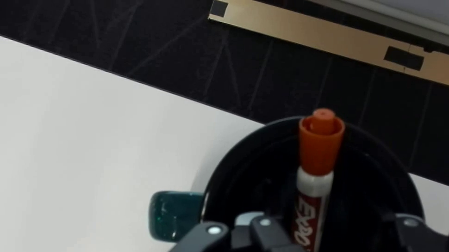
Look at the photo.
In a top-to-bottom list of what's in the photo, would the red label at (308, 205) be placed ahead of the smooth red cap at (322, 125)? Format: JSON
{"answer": "no"}

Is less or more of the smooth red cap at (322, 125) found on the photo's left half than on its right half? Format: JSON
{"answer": "less"}

